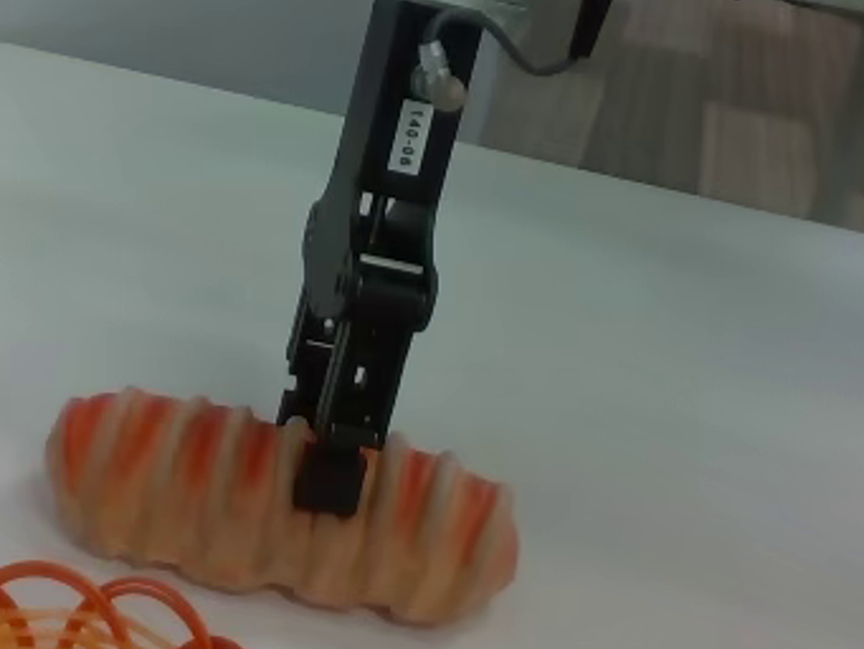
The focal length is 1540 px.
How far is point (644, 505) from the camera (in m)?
0.52
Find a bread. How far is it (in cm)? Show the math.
Position in the image: (160, 480)
Endpoints: (48, 465), (517, 550)
Size in the image = √((517 − 48)² + (550 − 465)²) = 477 px
Physical size ≈ 13.7 cm
Distance = focal length × physical size / size in the image = 1540 × 13.7 / 477 = 44.2 cm
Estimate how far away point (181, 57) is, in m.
0.91
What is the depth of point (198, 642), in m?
0.35
